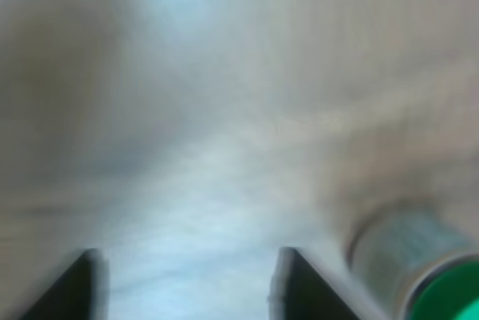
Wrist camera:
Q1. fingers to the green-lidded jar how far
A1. Estimated at 18.8 cm.

